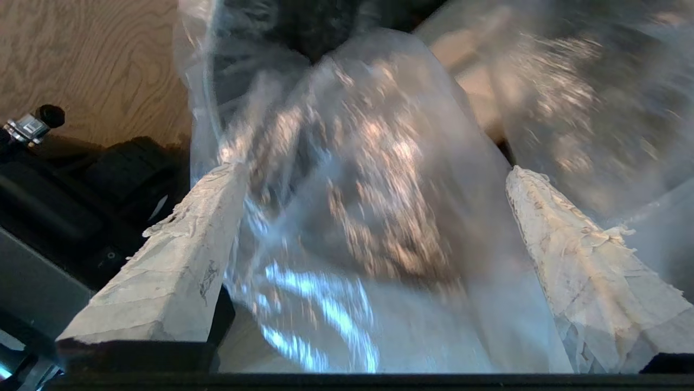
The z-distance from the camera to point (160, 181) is 0.44 metres.
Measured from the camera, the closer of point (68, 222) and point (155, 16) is point (68, 222).
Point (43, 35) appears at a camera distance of 0.46 metres.
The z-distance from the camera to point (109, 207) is 0.35 metres.
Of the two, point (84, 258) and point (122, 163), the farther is point (122, 163).
